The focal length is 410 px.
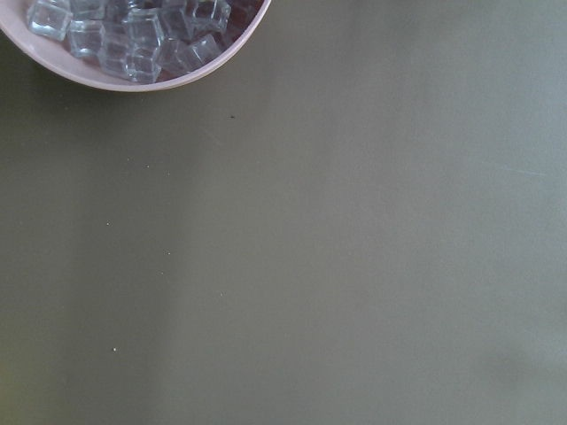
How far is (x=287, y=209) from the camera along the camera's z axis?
0.367 metres

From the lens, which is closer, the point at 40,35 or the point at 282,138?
the point at 40,35

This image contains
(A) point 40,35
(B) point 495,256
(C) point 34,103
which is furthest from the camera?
(B) point 495,256

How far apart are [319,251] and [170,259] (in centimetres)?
13.4

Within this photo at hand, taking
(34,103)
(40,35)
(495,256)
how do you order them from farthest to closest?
1. (495,256)
2. (34,103)
3. (40,35)

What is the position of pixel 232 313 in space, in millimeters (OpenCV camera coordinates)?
(-48, 94, 375)

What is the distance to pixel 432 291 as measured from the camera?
1.244 feet

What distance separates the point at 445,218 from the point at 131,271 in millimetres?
287

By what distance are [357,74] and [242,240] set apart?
0.178 meters

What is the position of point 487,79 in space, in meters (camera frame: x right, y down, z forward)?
(0.179, -0.116, 0.361)

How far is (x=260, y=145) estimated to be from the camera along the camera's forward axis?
1.182 ft

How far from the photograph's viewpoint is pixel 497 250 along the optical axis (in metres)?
0.377

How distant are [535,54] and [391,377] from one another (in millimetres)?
320

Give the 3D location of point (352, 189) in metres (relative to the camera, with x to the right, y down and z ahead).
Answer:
(0.061, -0.019, 0.367)

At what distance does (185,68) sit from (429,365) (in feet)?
1.103

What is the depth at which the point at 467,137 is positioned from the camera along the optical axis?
36.5 cm

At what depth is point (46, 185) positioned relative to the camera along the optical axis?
358 millimetres

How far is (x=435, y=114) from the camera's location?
0.363 meters

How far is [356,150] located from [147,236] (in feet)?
0.661

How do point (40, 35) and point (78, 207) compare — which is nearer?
point (40, 35)

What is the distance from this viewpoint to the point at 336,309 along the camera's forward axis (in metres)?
0.378

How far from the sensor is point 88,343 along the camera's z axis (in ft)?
1.227
